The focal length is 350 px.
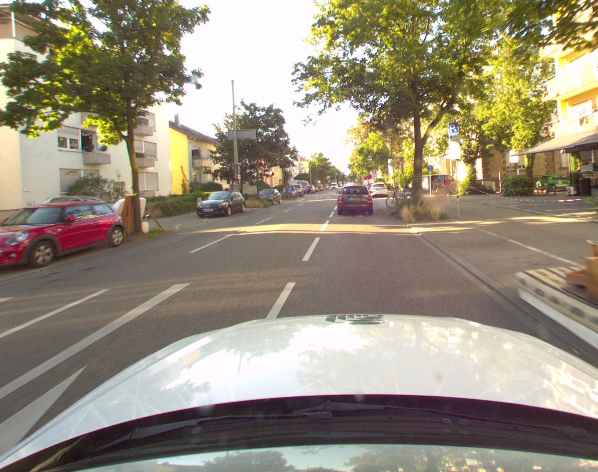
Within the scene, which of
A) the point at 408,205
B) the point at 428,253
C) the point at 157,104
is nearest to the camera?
the point at 428,253

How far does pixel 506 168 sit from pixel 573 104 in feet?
42.3

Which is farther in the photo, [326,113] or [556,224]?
[326,113]

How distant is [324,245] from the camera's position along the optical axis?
878 cm

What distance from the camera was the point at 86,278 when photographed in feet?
24.4

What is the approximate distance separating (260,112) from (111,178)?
493 inches

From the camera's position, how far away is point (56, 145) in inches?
952

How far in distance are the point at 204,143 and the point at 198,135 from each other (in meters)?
2.75

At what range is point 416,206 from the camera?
13.1m

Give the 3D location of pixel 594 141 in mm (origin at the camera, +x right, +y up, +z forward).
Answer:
(12539, 3838, 12869)

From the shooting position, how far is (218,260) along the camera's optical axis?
25.3ft

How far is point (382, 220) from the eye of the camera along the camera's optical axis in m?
13.8

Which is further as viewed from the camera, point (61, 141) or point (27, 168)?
point (61, 141)

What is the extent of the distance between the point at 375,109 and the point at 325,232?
5984mm

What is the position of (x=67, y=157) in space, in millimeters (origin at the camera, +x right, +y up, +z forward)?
(-14980, 5318, 25136)

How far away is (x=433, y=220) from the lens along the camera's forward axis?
41.1 feet

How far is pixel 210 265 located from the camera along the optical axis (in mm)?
7276

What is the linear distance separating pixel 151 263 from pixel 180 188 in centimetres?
3611

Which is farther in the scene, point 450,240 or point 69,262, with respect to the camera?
point 69,262

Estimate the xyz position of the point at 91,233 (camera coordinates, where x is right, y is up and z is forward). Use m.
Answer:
(-5.51, 0.17, 10.59)

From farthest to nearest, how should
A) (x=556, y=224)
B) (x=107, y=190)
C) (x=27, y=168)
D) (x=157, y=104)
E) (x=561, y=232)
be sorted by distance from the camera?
(x=107, y=190) → (x=27, y=168) → (x=157, y=104) → (x=556, y=224) → (x=561, y=232)

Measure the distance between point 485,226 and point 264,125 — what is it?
77.7ft

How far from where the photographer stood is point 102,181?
26.2 m
